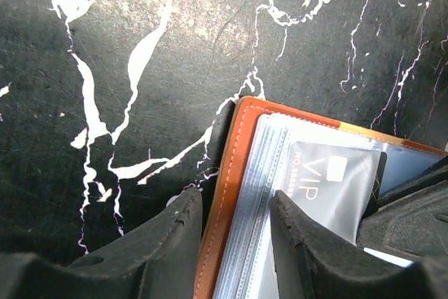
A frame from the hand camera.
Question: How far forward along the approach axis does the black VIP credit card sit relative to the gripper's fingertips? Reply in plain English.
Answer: Moving straight along its axis, the tool tip reaches the level of the black VIP credit card after 0.6 in.

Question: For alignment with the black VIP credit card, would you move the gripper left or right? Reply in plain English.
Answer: To center on the black VIP credit card, the arm must translate right.

